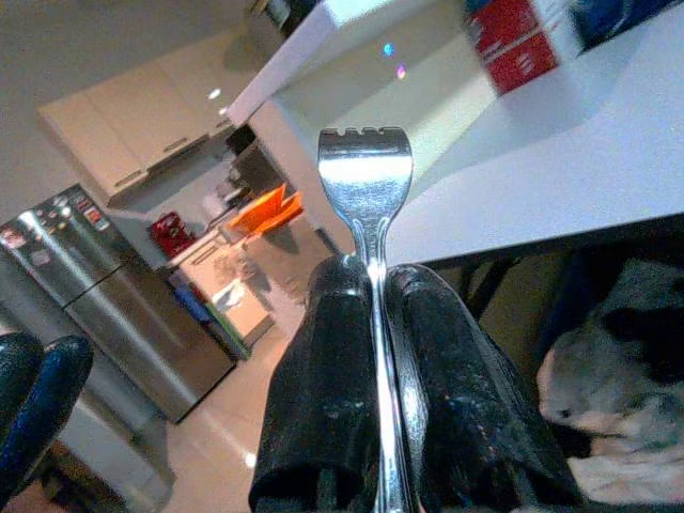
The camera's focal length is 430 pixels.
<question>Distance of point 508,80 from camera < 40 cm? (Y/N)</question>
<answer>N</answer>
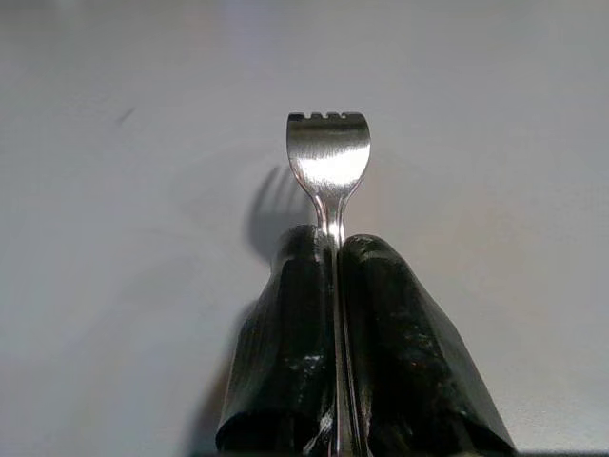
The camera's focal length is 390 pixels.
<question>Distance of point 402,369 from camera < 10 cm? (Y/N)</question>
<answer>Y</answer>
